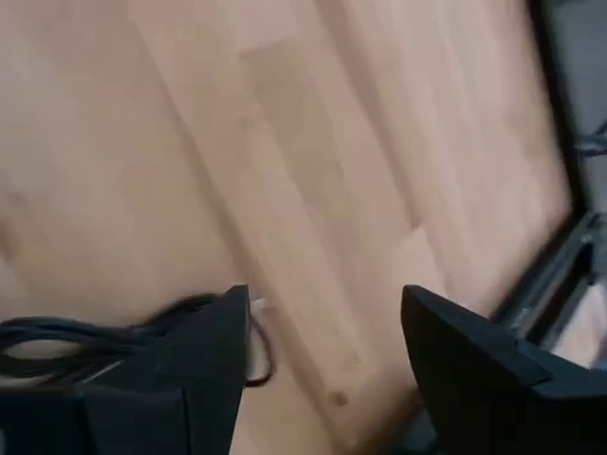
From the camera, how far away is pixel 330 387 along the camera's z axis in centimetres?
25.3

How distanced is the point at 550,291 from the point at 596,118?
9.572 feet

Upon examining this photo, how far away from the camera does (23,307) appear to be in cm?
15.8

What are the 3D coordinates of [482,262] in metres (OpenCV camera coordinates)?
(0.155, 0.030, 0.359)

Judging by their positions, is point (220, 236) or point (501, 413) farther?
point (220, 236)

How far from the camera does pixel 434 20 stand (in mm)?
321

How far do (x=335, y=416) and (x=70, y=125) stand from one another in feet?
0.715

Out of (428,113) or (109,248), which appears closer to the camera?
(109,248)

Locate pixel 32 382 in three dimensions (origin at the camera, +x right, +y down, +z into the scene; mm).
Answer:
(-107, 61, 156)

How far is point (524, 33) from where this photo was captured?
1.347 ft

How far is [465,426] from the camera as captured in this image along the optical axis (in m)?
0.077

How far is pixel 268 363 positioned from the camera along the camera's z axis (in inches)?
8.93

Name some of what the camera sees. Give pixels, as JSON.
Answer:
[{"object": "black cable", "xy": [70, 344]}]

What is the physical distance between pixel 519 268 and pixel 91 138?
382 millimetres

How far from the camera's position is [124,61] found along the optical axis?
0.182 meters

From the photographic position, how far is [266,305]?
226 mm

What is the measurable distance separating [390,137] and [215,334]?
0.243m

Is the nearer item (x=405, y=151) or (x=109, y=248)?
(x=109, y=248)
